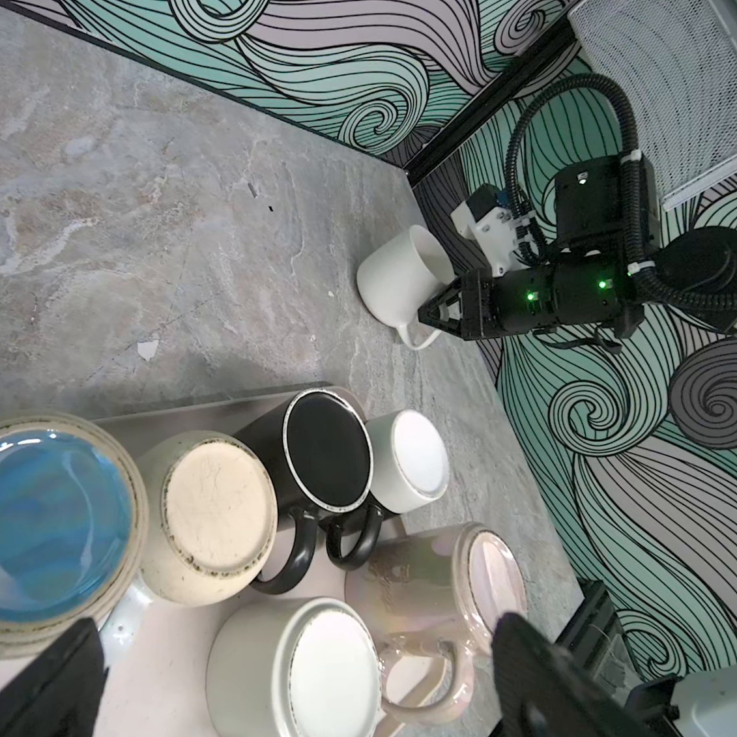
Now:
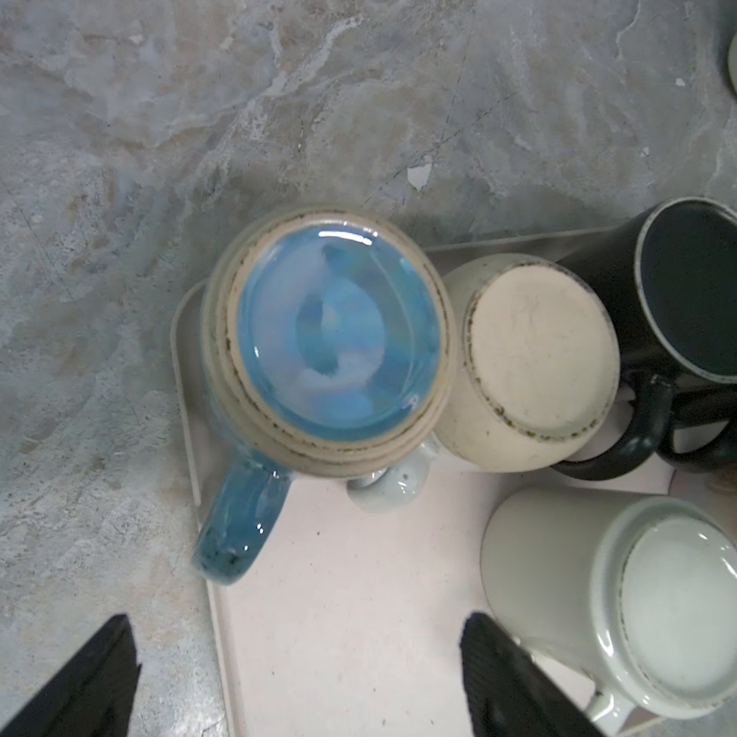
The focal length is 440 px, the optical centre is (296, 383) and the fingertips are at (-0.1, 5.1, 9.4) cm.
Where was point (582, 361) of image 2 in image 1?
[252, 509]
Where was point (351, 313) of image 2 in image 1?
[47, 509]
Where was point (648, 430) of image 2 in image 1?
[304, 550]
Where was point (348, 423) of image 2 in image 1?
[43, 604]
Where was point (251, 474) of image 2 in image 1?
out of view
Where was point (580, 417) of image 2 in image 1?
[250, 553]
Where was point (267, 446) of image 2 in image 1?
out of view
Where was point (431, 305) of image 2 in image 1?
[123, 490]
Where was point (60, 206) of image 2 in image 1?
out of view
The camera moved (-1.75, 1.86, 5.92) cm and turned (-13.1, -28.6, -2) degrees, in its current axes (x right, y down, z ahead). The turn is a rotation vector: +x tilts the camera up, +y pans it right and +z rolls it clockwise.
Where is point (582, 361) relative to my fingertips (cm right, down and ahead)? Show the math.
Match in image 1: (252, 509)
Lens distortion: small
Without the rotation = (252, 509) rotated by (13.1, 28.6, 2) degrees = (477, 411)
Disparity in x = 477 - 582 = -105 px
Pixels from centre = 477 - 296 = 181 px
Depth = (focal length · move right - pixels from centre · move ahead) / disparity = (440 · (-1.75) - 181 · 5.92) / (-105) = (-770 - 1071.52) / (-105) = -1841.52 / (-105) = 17.5 cm
Right of the camera = (x - centre x) · depth / focal length = (582 - 296) · 17.5 / 440 = 11.4 cm
Down from the camera = (y - centre y) · depth / focal length = (361 - 383) · 17.5 / 440 = -0.9 cm
Offset = (right, down, depth) - fingertips = (11.4, -0.9, 17.5) - (-0.1, 5.1, 9.4) = (11.5, -6.0, 8.1) cm
Between the fingers? no
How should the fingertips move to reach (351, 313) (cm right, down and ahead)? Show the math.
Match in image 1: (47, 509)
Lens distortion: small, but non-square pixels can throw off triangulation
Depth ≈ 13.7 cm
Right of the camera = (x - centre x) · depth / focal length = (351 - 296) · 13.7 / 440 = 1.7 cm
Down from the camera = (y - centre y) · depth / focal length = (313 - 383) · 13.7 / 440 = -2.2 cm
Offset = (right, down, depth) - fingertips = (1.7, -2.2, 13.7) - (-0.1, 5.1, 9.4) = (1.8, -7.3, 4.3) cm
Between the fingers? no
